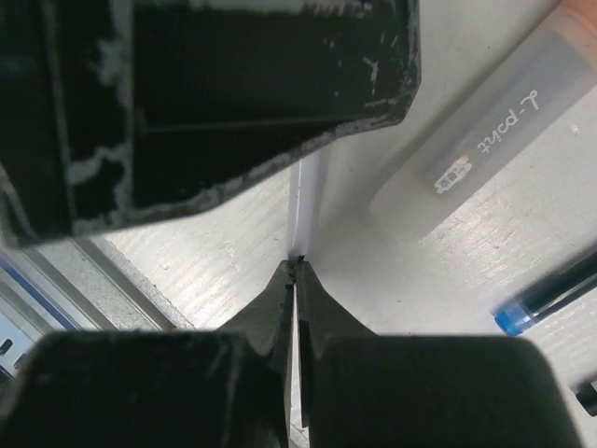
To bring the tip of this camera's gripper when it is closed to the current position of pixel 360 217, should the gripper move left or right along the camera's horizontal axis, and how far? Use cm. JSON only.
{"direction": "right", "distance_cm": 2.5}

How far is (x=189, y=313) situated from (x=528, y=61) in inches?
6.37

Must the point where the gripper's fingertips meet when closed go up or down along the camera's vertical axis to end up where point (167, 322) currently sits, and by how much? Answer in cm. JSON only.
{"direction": "down", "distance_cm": 3.0}

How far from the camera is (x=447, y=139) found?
11.6 centimetres

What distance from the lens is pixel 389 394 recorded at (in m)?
0.03

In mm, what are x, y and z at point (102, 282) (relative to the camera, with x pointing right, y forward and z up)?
(-98, 179, -28)

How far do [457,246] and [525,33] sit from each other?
7.3 cm

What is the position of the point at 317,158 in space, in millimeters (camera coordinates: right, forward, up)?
(7, 136, 26)

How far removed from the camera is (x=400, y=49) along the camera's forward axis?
73mm

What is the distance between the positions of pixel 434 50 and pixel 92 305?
0.629 ft

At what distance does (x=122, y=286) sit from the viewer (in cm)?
17.7

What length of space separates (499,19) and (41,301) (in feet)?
0.78

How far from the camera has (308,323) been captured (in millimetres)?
85

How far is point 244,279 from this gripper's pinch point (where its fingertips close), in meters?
0.03

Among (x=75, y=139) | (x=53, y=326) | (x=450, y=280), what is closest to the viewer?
(x=75, y=139)

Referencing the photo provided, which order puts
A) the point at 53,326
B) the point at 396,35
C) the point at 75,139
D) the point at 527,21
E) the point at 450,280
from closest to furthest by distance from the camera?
the point at 75,139 → the point at 396,35 → the point at 527,21 → the point at 450,280 → the point at 53,326

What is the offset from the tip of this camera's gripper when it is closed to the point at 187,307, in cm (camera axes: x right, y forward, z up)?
(-5.2, 2.1, -2.0)

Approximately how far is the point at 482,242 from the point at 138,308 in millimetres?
159

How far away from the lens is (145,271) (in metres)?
0.17

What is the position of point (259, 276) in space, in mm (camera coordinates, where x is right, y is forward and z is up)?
(-17, 158, -22)

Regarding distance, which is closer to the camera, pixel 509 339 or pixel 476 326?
pixel 509 339

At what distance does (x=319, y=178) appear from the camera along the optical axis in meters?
0.14

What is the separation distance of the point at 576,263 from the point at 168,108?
146 millimetres

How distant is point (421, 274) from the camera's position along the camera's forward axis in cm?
14.3

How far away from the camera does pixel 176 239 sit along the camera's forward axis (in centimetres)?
16.0

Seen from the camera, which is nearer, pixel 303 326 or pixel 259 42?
pixel 259 42
